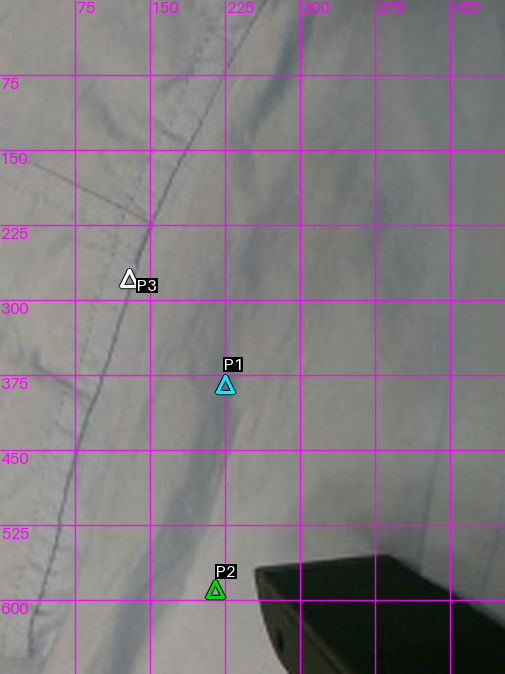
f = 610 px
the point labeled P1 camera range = 102 mm
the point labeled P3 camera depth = 104 mm
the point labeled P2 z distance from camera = 106 mm
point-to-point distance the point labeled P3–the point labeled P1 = 25 mm
